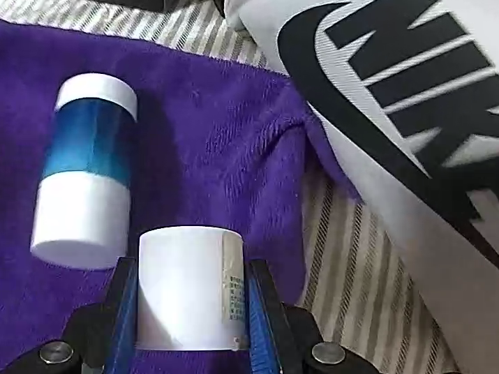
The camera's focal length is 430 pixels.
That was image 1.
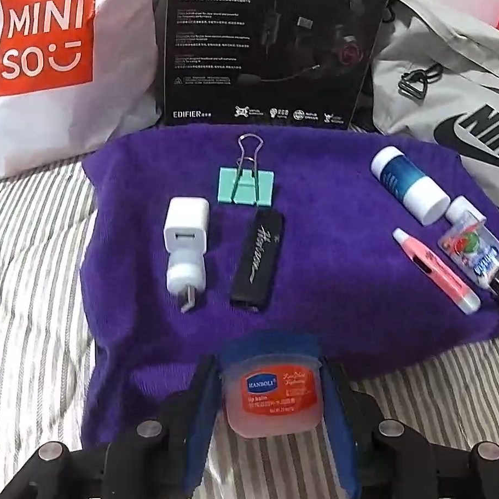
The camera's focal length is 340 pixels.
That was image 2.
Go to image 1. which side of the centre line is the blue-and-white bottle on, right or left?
left
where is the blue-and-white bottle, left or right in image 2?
right
